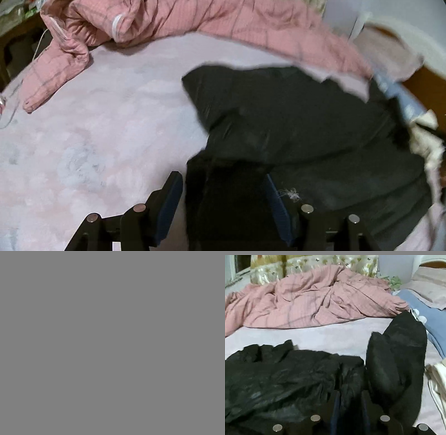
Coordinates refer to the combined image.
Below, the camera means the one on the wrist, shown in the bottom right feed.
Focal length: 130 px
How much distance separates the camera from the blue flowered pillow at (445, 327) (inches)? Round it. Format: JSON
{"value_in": 13}

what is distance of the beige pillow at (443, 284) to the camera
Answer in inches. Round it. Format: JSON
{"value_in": 19}

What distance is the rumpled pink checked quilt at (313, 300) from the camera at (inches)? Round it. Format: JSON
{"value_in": 19}

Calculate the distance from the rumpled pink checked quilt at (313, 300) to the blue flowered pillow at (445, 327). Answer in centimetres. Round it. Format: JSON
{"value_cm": 52}

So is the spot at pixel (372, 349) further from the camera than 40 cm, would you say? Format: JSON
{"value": false}

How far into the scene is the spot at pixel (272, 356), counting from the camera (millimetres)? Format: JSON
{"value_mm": 297}

